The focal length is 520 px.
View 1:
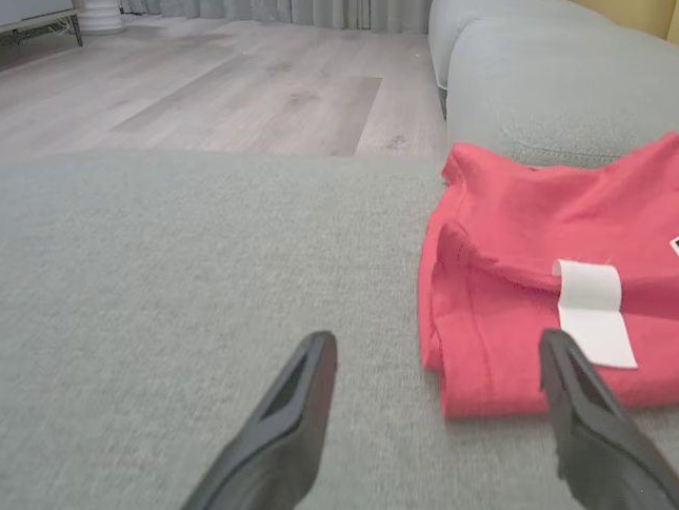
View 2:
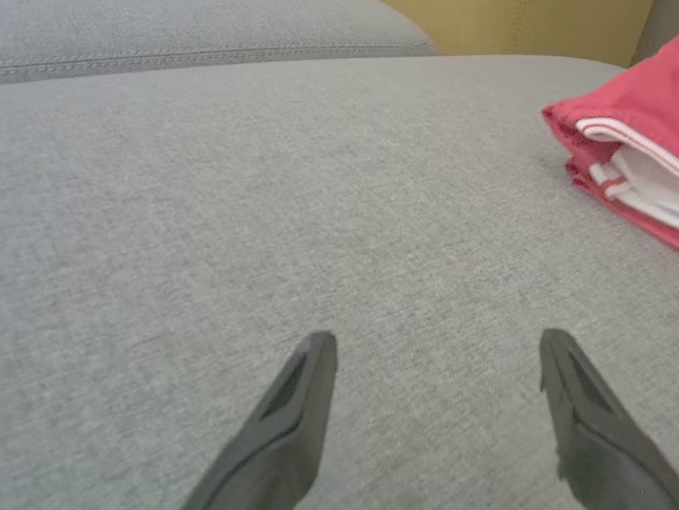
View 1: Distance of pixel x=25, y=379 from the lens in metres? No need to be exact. 0.21
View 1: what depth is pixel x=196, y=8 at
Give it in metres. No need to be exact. 3.61
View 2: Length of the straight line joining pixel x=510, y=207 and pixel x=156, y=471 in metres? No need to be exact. 0.16
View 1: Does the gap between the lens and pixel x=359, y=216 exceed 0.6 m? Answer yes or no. No.
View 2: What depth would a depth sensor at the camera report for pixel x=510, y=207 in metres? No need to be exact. 0.21
